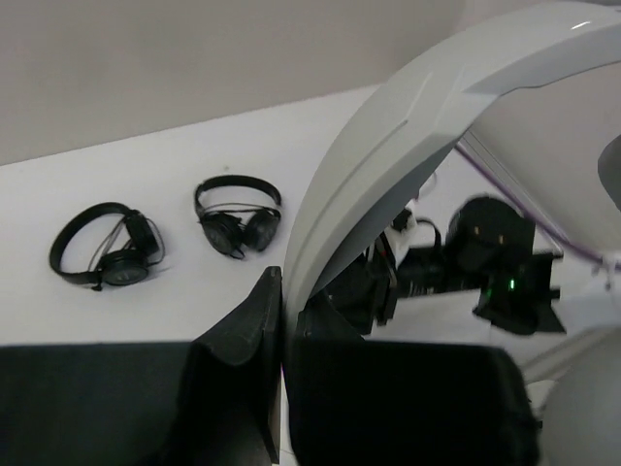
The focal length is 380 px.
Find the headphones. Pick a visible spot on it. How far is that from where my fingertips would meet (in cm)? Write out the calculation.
Where the fingertips would meet: at (294, 279), depth ≈ 14.9 cm
Headphones: at (225, 230), depth ≈ 61.0 cm
Ahead = object depth − fingertip depth = 61.0 − 14.9 = 46.1 cm
Right of the fingertips ≈ -13.0 cm
Down from the fingertips ≈ -2.6 cm
Total distance = √(ahead² + right² + down²) = √(46.1² + (-13.0)² + (-2.6)²) = 48.0 cm
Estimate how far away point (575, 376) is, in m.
0.172
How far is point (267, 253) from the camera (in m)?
0.662
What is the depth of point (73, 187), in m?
0.691
